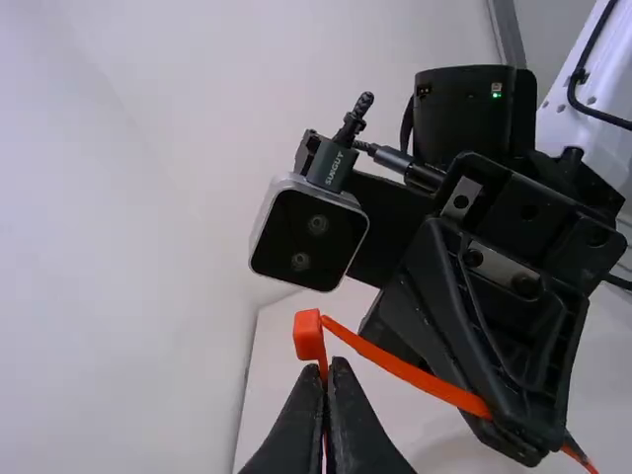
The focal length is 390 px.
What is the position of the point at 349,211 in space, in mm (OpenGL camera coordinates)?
(10, 12, -155)

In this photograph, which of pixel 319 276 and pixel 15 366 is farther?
pixel 15 366

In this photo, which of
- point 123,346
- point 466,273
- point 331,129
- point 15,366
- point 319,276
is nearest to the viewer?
point 466,273

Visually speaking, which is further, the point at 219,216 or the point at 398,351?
the point at 219,216

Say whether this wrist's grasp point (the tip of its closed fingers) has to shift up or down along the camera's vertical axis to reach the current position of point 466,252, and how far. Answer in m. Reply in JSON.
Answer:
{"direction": "up", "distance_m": 0.030}

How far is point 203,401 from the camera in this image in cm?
66.8

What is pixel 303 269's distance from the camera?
16.1cm

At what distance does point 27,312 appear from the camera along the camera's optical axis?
431 millimetres

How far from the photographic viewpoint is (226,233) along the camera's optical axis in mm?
957

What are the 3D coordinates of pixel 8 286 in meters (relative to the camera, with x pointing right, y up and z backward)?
(-0.351, -0.051, -0.424)

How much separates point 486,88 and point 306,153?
0.112m

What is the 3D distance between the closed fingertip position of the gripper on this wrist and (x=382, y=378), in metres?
0.599

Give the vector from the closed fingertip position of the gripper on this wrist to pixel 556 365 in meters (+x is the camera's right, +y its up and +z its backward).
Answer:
(0.065, -0.001, -0.013)

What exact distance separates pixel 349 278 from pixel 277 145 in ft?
1.227

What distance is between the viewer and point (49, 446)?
1.289ft

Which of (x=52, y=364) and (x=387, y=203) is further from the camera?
(x=52, y=364)

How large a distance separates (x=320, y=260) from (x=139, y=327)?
538 mm

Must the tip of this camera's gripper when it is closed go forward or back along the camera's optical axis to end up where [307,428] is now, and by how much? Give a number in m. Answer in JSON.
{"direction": "back", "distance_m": 0.032}

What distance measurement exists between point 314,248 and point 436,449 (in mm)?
431

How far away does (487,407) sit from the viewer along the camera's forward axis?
0.300ft

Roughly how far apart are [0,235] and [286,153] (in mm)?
562

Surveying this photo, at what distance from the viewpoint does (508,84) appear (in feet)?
0.661

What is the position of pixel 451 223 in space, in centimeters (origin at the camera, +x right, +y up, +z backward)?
(4.8, 0.7, -14.6)

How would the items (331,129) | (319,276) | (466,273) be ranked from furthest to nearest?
1. (331,129)
2. (319,276)
3. (466,273)

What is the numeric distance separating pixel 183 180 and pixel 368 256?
2.660 ft

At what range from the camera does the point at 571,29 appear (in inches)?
31.90

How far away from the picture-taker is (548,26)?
2.630ft
